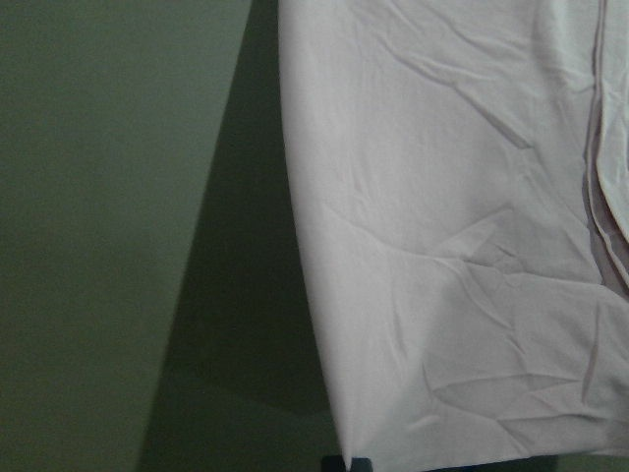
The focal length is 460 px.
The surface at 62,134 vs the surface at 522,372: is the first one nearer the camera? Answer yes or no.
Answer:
yes
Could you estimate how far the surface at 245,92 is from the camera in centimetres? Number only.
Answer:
27.7
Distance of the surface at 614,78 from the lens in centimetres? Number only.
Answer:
36.1
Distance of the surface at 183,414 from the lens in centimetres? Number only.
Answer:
25.5
